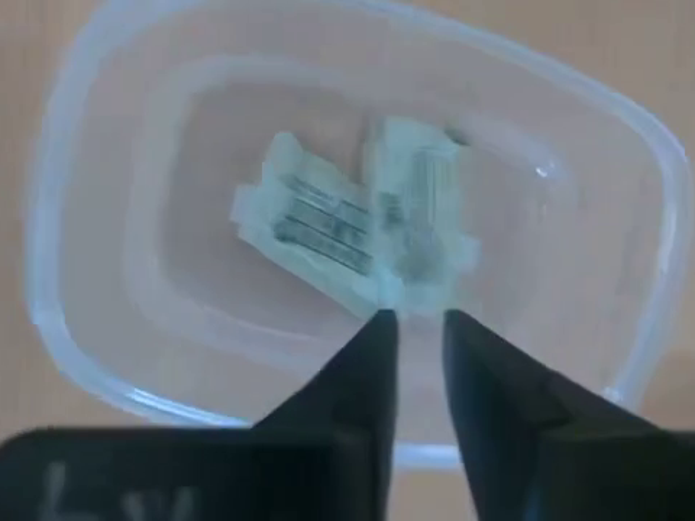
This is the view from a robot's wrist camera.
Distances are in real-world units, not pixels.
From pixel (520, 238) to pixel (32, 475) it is 6 inches.
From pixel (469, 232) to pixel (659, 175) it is 3 inches.
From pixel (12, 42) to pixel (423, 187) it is 5 inches.
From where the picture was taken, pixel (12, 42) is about 5 inches away.
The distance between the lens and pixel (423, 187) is 6 inches.
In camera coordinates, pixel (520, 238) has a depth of 6 inches.
